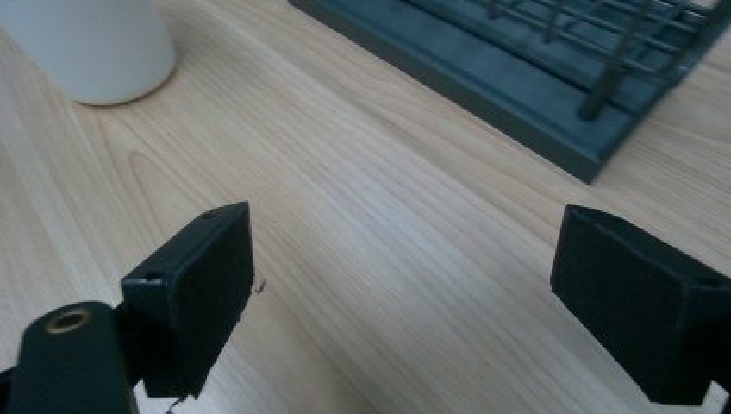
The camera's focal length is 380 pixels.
pixel of the basket: (554, 59)
measured distance the spot at (271, 190) to the spot at (324, 173): 1.0 in
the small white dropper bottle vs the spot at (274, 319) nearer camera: not in this picture
the spot at (359, 163) or the spot at (693, 351) in front: the spot at (693, 351)
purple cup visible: N
cup position in the image: (92, 42)
